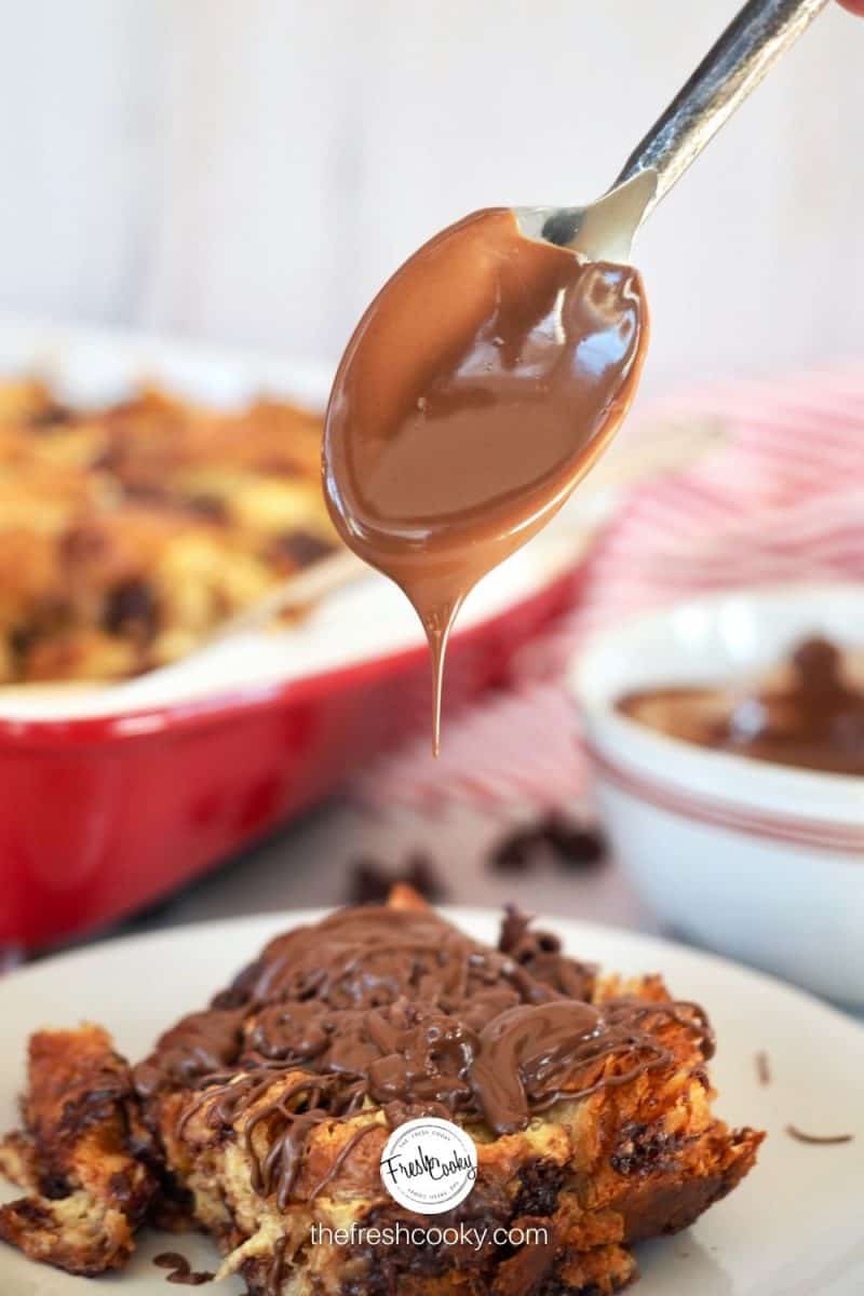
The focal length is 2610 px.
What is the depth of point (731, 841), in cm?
53.2
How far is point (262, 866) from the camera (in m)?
0.622
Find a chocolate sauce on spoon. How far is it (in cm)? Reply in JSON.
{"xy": [474, 407], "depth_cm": 43.0}
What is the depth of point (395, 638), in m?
0.596
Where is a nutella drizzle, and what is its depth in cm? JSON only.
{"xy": [403, 1038], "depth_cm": 42.7}
